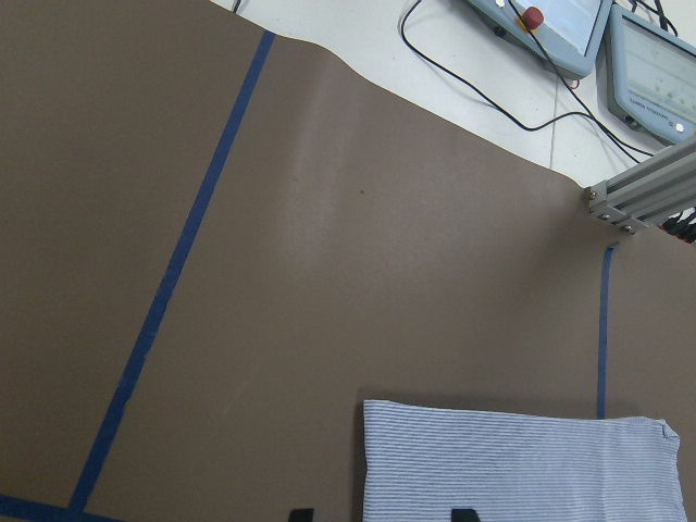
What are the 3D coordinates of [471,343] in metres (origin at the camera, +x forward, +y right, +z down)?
(0.436, 0.106, 0.068)

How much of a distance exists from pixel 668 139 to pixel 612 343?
18.12 inches

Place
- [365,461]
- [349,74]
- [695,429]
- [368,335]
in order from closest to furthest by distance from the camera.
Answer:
[365,461] < [368,335] < [349,74] < [695,429]

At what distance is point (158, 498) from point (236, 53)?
1.135 feet

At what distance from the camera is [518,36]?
717 millimetres

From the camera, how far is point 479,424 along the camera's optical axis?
414mm

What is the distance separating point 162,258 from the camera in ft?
1.170

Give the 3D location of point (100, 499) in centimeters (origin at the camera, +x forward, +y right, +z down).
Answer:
(30.1, -14.8, 14.1)

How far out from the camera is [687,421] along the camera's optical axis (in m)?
0.507

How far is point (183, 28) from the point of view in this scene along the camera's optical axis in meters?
0.418

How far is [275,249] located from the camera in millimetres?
391

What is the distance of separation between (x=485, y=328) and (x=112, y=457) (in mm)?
304

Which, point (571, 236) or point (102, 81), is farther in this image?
point (571, 236)

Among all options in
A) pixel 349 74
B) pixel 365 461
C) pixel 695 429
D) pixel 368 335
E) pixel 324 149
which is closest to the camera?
pixel 365 461

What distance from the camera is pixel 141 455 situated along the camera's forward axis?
1.036 feet

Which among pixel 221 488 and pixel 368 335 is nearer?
pixel 221 488

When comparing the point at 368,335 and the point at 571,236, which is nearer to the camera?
the point at 368,335

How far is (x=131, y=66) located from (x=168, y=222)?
13.0 centimetres

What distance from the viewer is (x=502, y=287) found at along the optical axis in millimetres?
467

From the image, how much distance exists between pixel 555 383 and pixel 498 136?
1.174ft

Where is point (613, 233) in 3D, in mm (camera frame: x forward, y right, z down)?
(548, 287, -33)

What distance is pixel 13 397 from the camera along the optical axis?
29.9 cm

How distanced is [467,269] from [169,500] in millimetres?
298
